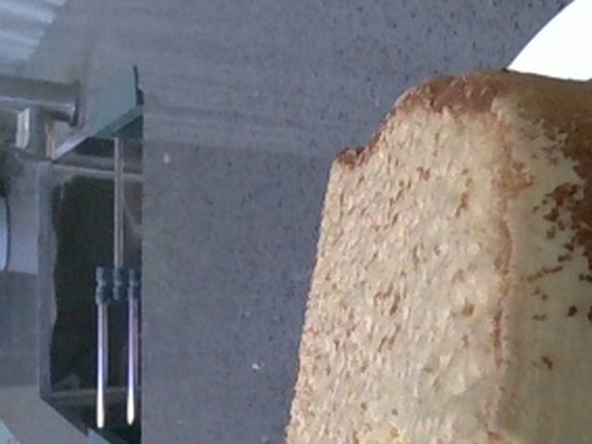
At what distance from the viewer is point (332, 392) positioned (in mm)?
150

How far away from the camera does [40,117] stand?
1.042 m

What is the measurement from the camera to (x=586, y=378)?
68 mm

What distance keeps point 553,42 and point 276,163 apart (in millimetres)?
265

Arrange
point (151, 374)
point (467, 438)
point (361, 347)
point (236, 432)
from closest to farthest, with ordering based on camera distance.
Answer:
1. point (467, 438)
2. point (361, 347)
3. point (236, 432)
4. point (151, 374)

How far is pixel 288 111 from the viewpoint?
18.08 inches

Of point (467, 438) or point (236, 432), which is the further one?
point (236, 432)

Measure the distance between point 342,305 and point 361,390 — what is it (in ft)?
0.072

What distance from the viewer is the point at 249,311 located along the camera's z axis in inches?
20.07

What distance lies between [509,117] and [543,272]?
0.057ft

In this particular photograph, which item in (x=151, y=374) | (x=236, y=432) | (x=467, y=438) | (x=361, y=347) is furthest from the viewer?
(x=151, y=374)

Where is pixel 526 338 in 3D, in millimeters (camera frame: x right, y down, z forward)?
(20, 10, 70)

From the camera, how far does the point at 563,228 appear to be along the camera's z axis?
73 mm

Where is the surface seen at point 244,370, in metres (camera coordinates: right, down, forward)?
(-0.031, 0.091, 0.510)

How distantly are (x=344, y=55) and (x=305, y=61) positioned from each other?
0.145 ft

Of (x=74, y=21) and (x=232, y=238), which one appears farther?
(x=74, y=21)

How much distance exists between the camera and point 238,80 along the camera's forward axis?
53.5cm

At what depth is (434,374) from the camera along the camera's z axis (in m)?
0.081

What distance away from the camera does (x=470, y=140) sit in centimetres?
8.9

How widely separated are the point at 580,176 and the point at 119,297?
79.7cm

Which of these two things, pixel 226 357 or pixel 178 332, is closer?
pixel 226 357

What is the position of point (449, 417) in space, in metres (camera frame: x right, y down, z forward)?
(0.014, 0.018, 0.075)

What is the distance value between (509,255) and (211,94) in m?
0.529
